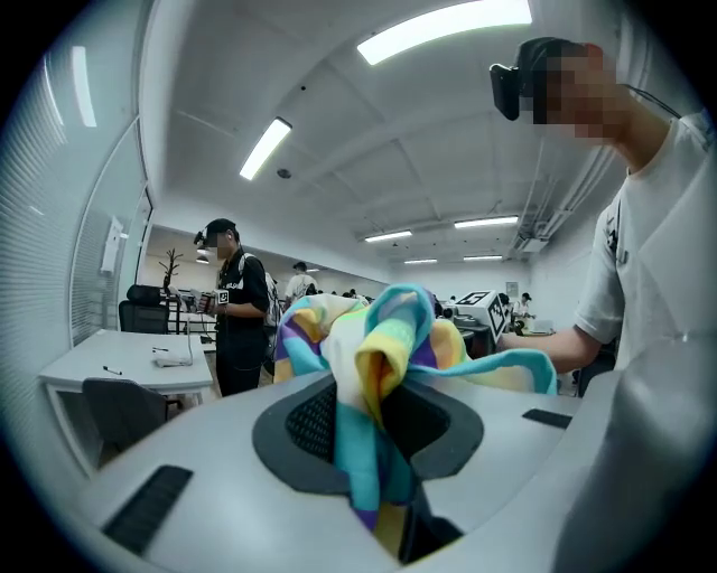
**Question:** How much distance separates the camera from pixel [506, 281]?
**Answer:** 4.73m

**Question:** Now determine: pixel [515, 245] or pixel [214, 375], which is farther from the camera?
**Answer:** pixel [515, 245]

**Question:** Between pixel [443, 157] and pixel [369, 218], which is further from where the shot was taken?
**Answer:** pixel [369, 218]

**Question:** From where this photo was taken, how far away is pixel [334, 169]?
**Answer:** 2.89m

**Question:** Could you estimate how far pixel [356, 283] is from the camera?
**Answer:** 5.72m

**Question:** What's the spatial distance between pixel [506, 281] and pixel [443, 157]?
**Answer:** 4.77m

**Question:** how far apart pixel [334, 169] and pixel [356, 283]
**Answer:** 3.60m

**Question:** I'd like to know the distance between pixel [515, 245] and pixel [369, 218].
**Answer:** 4.36m

